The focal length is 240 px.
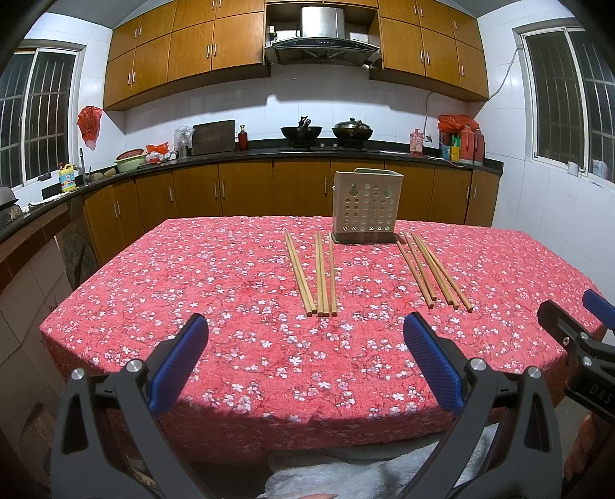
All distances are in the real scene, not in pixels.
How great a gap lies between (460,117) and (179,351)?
2.52 m

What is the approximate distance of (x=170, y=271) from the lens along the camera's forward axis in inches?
14.05

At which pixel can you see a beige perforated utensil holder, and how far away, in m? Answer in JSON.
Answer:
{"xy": [367, 207], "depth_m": 0.435}

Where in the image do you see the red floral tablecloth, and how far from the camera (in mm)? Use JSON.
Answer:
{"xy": [192, 292], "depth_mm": 309}

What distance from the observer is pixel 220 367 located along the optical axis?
0.656ft

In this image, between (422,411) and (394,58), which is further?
(394,58)

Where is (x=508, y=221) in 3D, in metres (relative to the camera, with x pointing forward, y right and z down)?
(1.434, 1.695, -0.247)

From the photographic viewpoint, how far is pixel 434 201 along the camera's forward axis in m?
1.57

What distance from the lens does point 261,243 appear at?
0.46 meters

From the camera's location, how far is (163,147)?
1.77m

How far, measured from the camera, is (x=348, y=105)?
175.7 centimetres

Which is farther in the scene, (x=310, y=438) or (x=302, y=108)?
(x=302, y=108)

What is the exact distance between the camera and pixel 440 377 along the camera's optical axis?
6.9 cm

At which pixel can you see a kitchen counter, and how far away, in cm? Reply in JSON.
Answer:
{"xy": [231, 156], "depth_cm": 143.5}

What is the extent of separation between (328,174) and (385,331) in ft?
4.53

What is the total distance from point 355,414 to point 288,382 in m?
0.07

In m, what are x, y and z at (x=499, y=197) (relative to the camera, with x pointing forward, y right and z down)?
(1.520, 1.686, -0.462)

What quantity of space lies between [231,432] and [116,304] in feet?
0.82

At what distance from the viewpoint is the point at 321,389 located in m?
0.18

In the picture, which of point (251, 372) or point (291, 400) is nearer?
point (291, 400)
